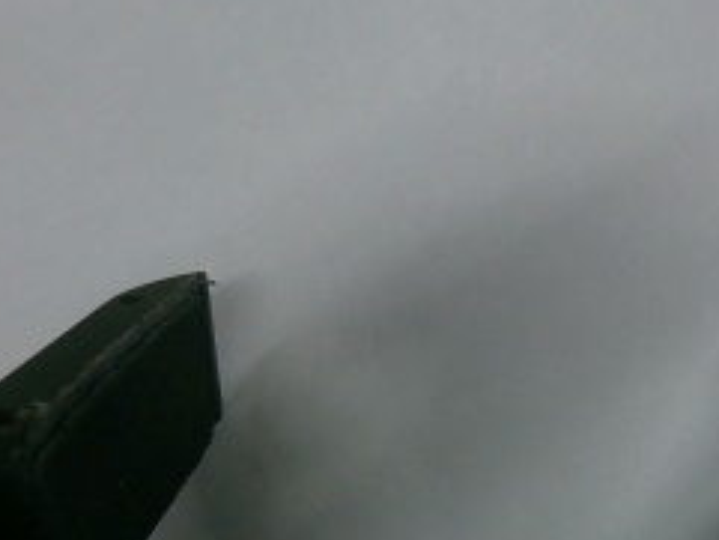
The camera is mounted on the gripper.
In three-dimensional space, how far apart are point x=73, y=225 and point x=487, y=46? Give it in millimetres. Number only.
88
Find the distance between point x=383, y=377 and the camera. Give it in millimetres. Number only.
108
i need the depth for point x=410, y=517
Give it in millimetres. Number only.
98
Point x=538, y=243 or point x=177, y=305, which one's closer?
point x=177, y=305
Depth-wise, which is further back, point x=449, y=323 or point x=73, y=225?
point x=73, y=225
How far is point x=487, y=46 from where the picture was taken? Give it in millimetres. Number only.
131
